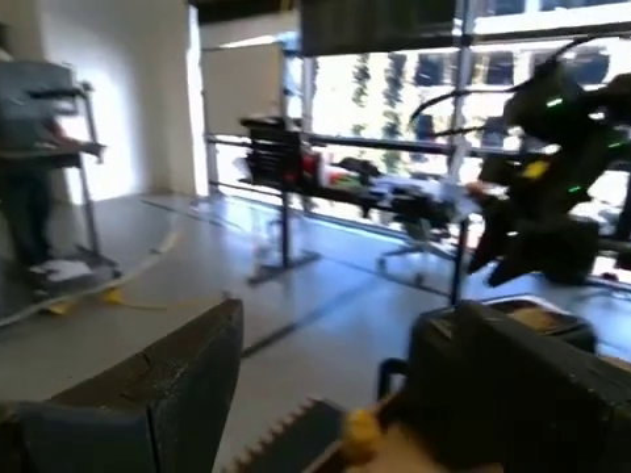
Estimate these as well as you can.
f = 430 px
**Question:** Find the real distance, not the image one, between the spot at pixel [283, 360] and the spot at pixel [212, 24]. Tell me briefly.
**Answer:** approx 3.60 meters

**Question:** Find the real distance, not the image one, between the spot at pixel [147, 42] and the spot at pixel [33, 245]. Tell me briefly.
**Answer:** approx 2.41 meters

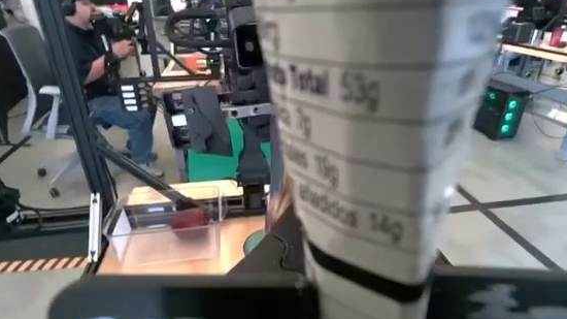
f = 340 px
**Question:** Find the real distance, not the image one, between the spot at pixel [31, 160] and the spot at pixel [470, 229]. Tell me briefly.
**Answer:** approx 3.51 meters

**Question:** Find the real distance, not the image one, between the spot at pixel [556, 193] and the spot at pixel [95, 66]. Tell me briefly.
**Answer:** approx 3.27 meters

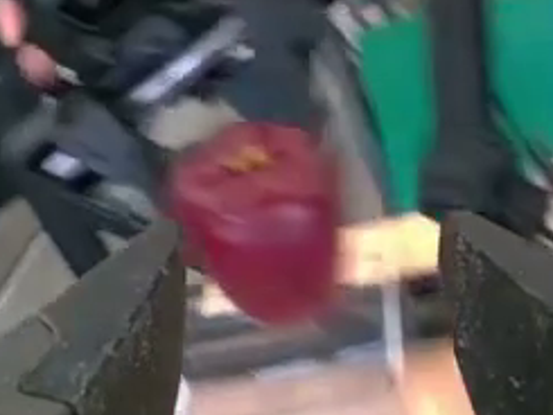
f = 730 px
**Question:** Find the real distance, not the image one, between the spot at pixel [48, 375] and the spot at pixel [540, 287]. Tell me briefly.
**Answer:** approx 0.05 meters

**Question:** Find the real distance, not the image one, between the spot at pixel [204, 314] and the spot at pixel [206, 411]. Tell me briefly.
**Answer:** approx 0.09 meters

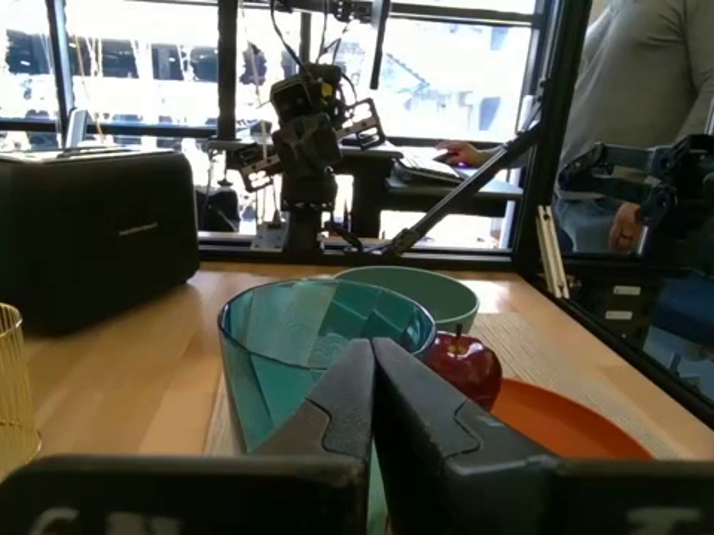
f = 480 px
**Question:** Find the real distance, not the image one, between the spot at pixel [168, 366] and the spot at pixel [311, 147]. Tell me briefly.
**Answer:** approx 0.30 meters

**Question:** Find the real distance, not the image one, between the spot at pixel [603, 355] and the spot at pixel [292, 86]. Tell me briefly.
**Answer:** approx 0.48 meters

